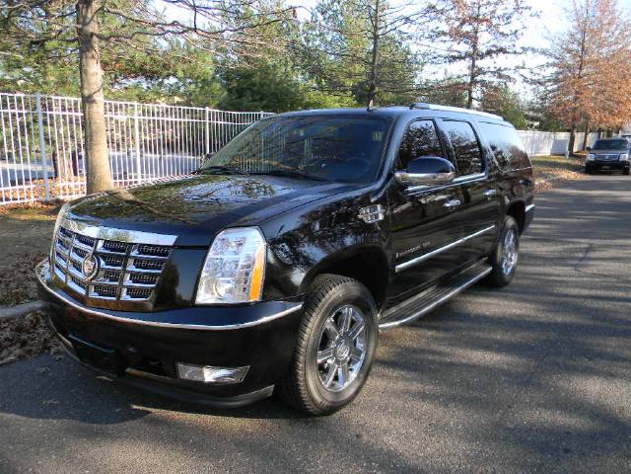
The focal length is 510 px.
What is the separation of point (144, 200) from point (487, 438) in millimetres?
2512

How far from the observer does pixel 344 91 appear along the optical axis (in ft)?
61.4

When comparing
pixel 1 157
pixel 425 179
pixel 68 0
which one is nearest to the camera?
pixel 425 179

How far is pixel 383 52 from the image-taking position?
719 inches

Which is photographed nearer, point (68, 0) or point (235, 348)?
point (235, 348)

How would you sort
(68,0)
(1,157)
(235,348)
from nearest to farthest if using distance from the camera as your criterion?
(235,348)
(68,0)
(1,157)

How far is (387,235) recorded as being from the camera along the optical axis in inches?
137

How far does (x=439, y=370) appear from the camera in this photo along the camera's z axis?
3783mm

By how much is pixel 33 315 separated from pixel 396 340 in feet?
10.5

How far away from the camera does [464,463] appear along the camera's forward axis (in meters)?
2.69

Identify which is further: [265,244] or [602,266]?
[602,266]

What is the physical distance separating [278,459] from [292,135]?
2.48m

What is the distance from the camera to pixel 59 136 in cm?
1204

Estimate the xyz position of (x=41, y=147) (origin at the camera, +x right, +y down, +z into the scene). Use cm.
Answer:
(-550, -179, 1016)

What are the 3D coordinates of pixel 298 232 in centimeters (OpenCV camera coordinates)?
(-10, -2, 281)

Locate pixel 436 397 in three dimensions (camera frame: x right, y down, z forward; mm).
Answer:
(810, 1075, 3389)

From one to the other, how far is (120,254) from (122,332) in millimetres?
412

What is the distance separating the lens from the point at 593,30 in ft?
102

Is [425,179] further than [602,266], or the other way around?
[602,266]

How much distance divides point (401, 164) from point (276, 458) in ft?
7.21

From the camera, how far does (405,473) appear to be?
261cm

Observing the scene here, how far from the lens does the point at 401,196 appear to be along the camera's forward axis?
365 cm

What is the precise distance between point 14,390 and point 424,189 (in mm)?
3229
